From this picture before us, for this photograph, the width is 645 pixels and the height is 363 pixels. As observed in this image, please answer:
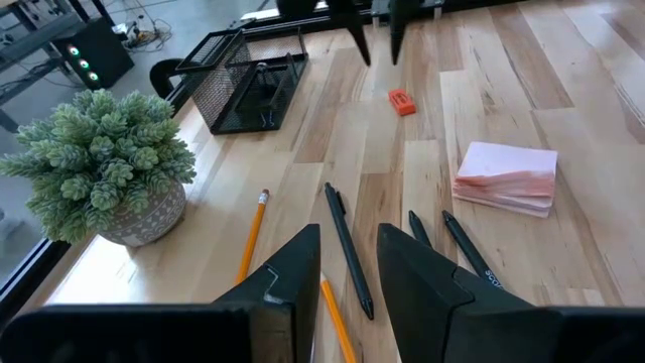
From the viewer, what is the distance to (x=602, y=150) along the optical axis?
0.975 ft

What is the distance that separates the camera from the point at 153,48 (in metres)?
3.19

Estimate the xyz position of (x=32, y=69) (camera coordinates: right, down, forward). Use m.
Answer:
(-2.517, -0.991, 2.788)

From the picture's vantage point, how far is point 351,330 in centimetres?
23.9

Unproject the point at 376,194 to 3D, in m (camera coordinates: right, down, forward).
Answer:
(0.051, 0.010, 0.322)

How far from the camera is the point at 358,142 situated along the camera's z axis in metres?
0.38

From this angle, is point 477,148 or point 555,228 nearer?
point 555,228

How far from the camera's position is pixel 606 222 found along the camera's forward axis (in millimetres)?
251

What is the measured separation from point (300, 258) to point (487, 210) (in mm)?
253

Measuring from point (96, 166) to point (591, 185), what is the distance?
0.42 meters

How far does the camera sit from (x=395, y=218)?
29.8cm

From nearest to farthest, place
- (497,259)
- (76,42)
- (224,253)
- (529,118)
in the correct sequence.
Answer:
(497,259) < (224,253) < (529,118) < (76,42)

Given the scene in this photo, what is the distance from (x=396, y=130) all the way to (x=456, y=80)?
12.2 centimetres

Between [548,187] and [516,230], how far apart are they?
4.6 centimetres

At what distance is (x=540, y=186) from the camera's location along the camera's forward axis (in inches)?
10.63

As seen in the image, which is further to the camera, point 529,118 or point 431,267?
point 529,118

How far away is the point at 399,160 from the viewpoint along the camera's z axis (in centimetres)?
34.6
